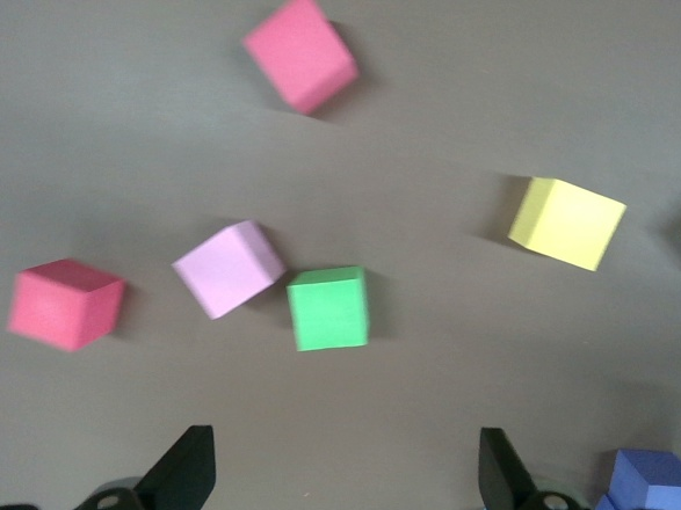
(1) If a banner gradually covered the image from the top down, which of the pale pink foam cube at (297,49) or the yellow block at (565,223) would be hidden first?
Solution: The pale pink foam cube
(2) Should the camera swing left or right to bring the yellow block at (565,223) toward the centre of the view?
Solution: Right
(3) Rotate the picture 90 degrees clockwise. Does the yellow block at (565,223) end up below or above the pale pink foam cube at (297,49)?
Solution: Below
